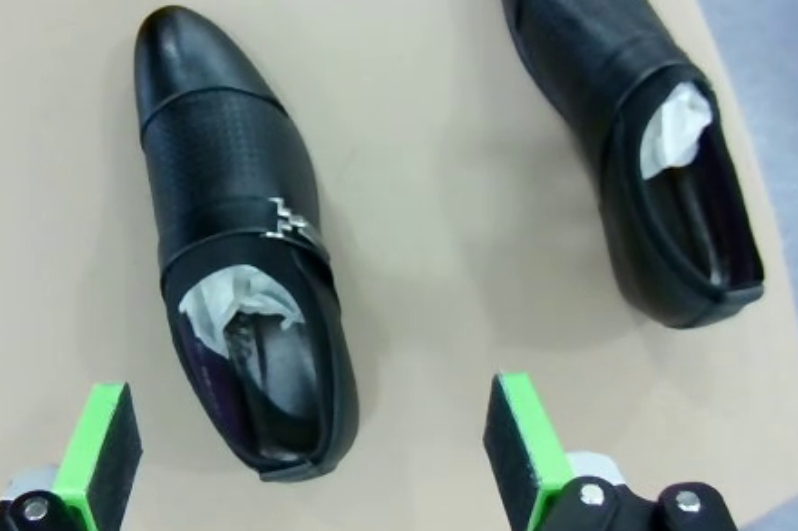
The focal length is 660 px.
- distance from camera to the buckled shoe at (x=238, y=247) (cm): 29
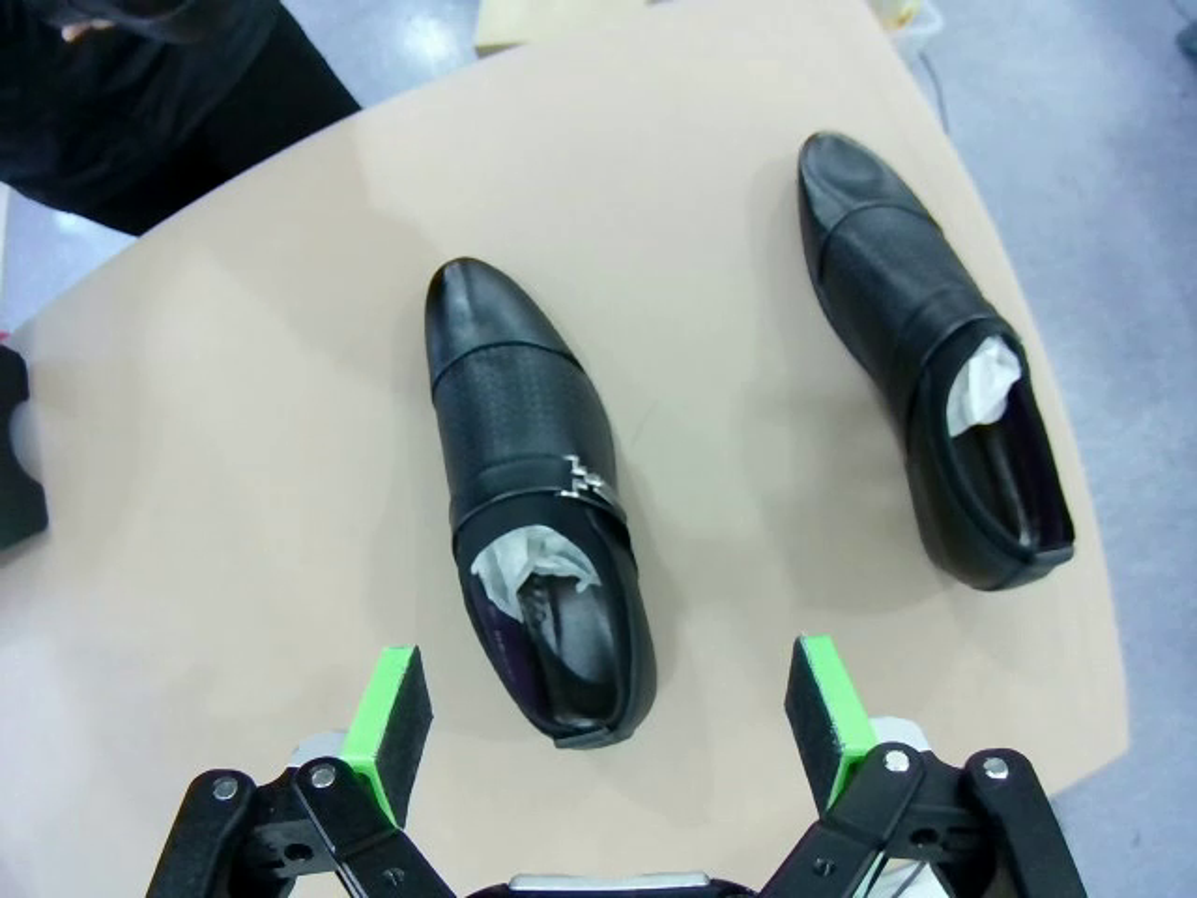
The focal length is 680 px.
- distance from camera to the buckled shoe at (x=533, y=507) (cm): 29
